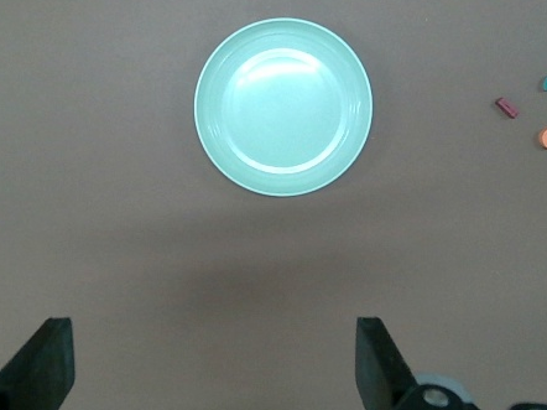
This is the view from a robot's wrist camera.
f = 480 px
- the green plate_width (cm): 20
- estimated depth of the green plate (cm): 55
